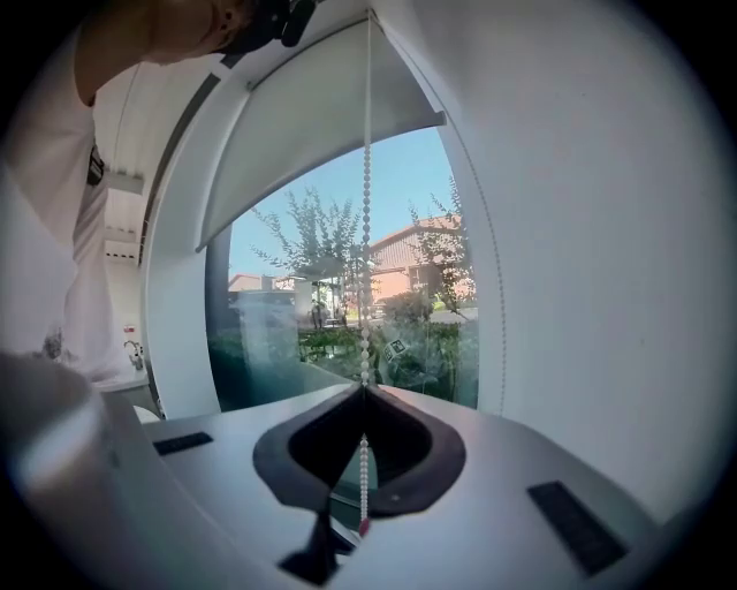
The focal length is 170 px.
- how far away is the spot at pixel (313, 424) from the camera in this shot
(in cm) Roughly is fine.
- 6 cm
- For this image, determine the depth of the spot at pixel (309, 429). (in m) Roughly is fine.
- 0.06 m
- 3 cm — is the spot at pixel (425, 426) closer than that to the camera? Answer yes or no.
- No
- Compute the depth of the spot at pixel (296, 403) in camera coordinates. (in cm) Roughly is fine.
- 8 cm
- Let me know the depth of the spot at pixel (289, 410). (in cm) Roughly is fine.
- 7 cm
